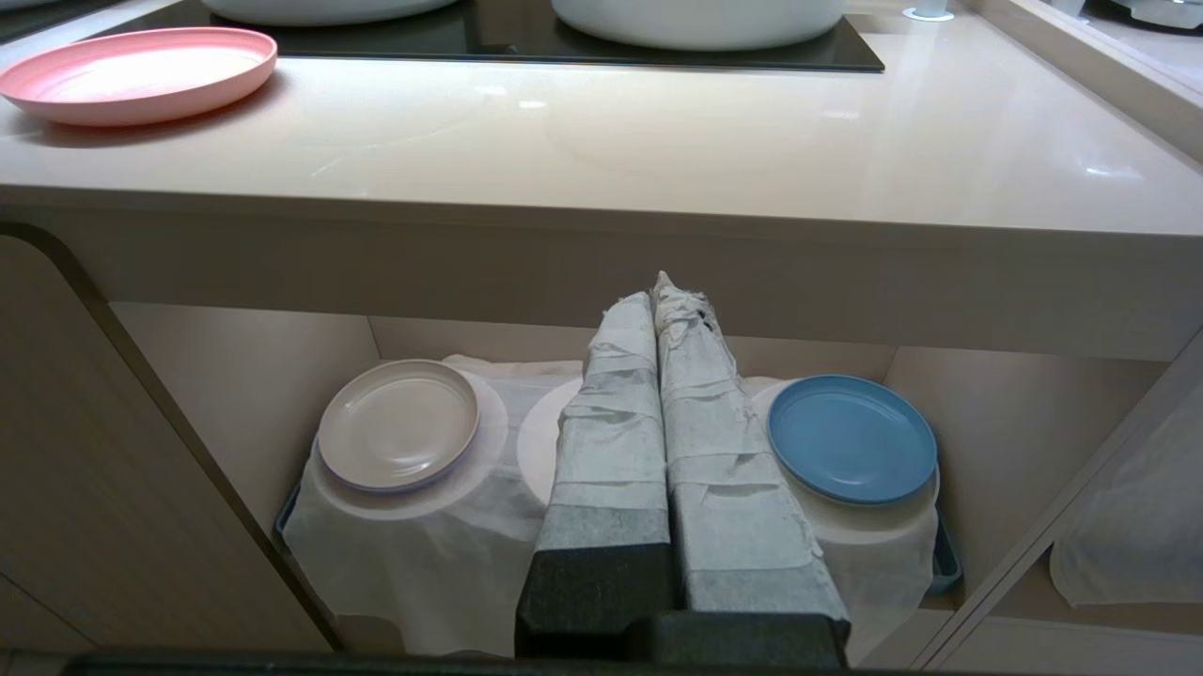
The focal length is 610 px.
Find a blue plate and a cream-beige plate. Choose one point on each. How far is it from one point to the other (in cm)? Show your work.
Blue plate: at (851, 437), depth ≈ 74.2 cm
Cream-beige plate: at (397, 437), depth ≈ 74.2 cm
Offset across the image ≈ 55.5 cm
Depth offset = 74.2 − 74.2 = 0.0 cm
Straight-line distance = √(offset across the image² + depth offset²) = √(55.5² + 0.0²) = 55.5 cm
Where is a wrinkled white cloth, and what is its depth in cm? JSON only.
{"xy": [424, 545], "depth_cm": 67.3}
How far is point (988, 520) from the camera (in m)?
0.627
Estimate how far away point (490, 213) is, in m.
0.361
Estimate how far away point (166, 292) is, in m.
0.442
